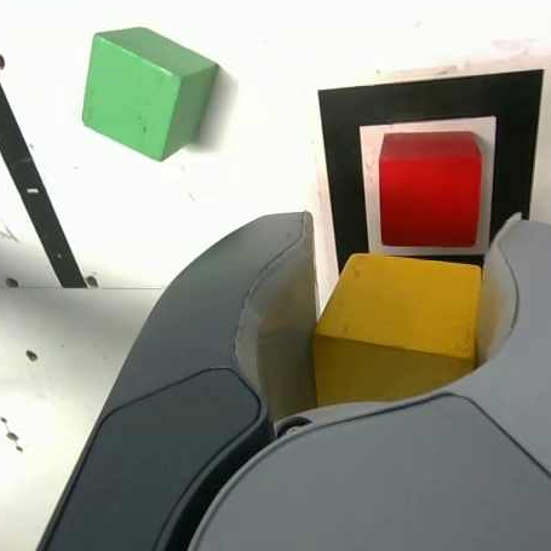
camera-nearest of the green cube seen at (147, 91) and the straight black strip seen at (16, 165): green cube
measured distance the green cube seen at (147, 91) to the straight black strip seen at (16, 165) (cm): 13.1
